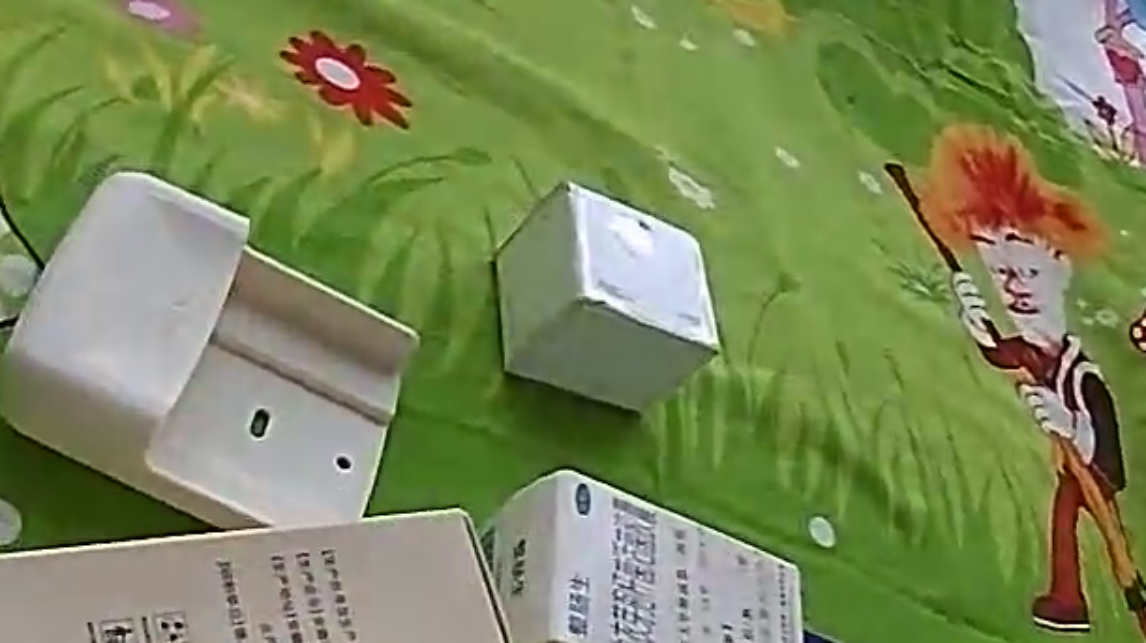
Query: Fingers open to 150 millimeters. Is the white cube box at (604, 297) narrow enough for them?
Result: yep
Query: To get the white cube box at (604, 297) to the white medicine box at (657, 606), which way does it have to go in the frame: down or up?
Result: down
